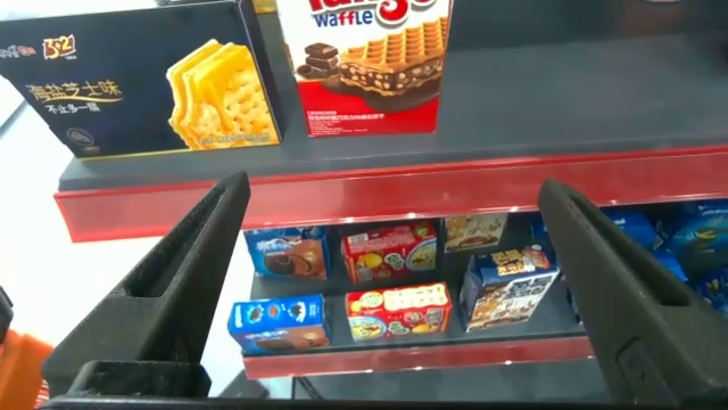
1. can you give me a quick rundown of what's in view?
it's a view down onto store-style shelves stocked with boxed snacks, with a couple of bigger boxes up top and smaller colorful ones below. two black gripper fingers reach in from the bottom of the frame.
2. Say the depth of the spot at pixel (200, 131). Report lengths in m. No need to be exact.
0.26 metres
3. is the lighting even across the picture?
not really, the left side is washed out bright white while the shelves are darker.
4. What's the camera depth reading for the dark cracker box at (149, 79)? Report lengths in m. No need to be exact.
0.23 metres
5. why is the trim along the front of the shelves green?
it's not green, the trim along the shelf fronts is red.
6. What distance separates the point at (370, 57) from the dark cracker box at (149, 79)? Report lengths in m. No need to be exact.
0.14 metres
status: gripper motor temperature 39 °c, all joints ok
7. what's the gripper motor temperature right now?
the gripper motor is at 39 °c.
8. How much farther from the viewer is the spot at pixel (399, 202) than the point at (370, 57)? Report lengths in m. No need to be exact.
0.04 metres
